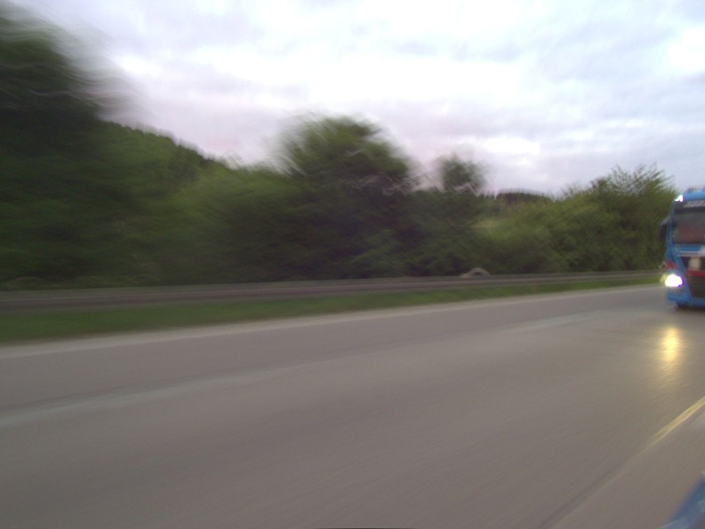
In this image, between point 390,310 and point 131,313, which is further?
point 390,310

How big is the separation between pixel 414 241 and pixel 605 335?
12078 mm

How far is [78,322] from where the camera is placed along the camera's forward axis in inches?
324

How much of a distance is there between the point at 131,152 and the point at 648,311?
16154 mm

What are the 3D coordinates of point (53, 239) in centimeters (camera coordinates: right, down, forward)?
(-824, -67, 1233)

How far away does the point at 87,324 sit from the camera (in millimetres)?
8227

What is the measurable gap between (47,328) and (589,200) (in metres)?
35.6

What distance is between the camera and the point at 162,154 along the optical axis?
14.4m

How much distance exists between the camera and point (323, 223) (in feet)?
60.6

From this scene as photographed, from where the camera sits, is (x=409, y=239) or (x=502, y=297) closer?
(x=502, y=297)

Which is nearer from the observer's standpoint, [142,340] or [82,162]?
[142,340]

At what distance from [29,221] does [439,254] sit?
1538 centimetres

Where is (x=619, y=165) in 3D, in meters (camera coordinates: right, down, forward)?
(21.27, -7.60, 34.09)

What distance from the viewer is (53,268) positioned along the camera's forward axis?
12234 mm

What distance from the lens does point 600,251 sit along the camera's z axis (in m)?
31.5

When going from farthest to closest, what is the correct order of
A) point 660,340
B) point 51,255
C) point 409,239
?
point 409,239 > point 51,255 > point 660,340

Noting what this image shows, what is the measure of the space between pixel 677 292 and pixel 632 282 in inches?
549

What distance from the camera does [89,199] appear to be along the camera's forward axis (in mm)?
13142

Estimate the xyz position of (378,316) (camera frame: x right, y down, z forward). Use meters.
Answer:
(0.66, 1.25, 10.95)

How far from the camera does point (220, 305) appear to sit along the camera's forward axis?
10.0m

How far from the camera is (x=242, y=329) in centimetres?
903

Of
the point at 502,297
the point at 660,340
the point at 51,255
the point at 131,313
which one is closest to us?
the point at 660,340

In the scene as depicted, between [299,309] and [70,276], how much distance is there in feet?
21.1
